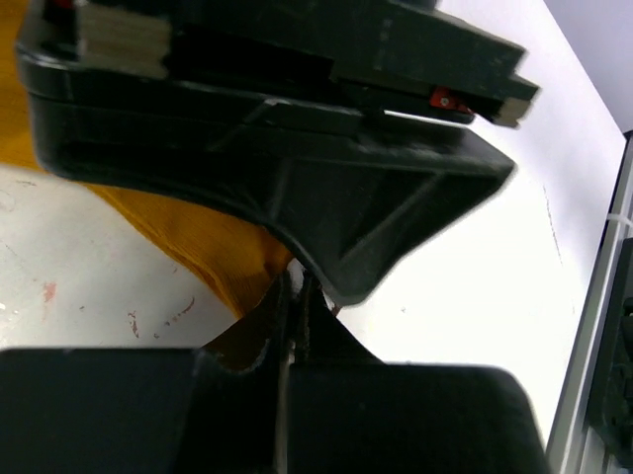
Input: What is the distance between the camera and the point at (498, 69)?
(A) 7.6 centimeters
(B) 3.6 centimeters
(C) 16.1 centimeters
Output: A
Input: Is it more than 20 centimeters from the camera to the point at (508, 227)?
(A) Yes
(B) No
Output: A
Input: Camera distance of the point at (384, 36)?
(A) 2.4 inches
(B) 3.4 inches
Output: A
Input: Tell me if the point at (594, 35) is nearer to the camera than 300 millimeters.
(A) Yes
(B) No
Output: B
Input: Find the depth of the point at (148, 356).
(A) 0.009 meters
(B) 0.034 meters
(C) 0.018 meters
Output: B
